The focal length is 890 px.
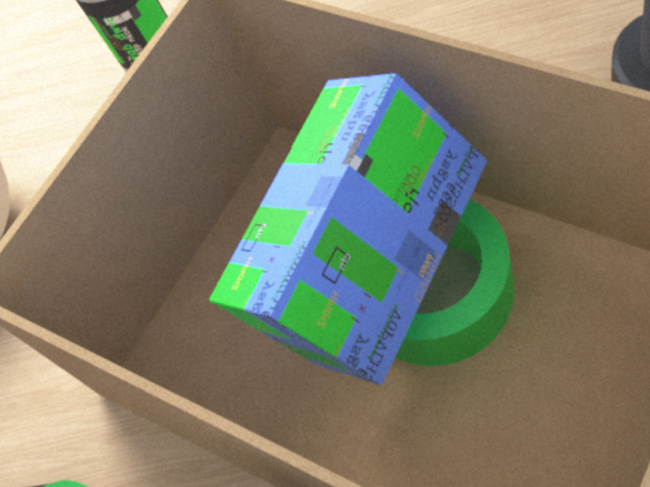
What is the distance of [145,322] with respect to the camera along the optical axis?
0.671 m

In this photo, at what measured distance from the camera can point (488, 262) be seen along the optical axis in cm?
57.7

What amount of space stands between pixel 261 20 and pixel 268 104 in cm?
11.5

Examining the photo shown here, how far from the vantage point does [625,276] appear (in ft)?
1.965

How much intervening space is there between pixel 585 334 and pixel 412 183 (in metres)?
0.167

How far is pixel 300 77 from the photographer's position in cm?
64.7

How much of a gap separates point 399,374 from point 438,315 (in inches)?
2.45

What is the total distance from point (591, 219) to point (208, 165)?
0.283 metres

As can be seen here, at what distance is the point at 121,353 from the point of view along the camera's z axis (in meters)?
0.660

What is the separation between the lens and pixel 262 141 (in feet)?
2.380

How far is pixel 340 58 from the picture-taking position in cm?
59.5

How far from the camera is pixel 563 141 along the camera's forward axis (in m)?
0.543

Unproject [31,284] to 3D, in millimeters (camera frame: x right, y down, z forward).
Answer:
(-178, 25, 557)

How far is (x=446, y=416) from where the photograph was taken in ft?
1.918

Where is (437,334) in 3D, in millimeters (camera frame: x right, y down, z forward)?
(71, 58, 562)

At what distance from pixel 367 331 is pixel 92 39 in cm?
47.5

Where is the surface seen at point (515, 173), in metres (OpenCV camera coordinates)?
(0.131, -0.048, 0.607)
